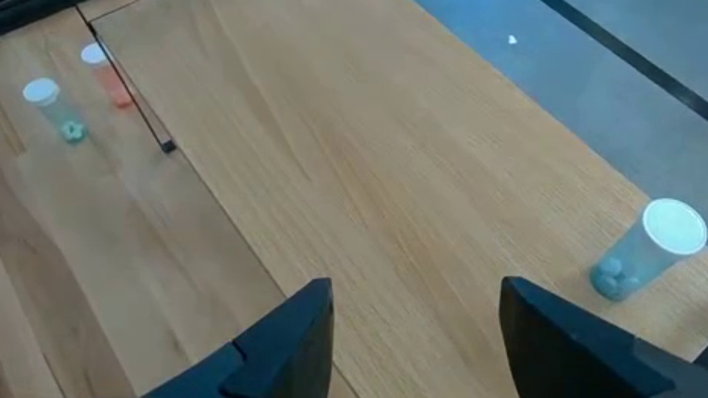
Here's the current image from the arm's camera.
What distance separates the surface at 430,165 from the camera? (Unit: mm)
Close to 287 millimeters.

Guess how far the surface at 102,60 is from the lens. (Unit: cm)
Around 45.5 centimeters.

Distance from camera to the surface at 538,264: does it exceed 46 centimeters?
No.

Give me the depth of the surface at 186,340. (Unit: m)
Around 0.383 meters.

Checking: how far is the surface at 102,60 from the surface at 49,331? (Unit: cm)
Approximately 23.7 centimeters.

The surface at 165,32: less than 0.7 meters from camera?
Yes.

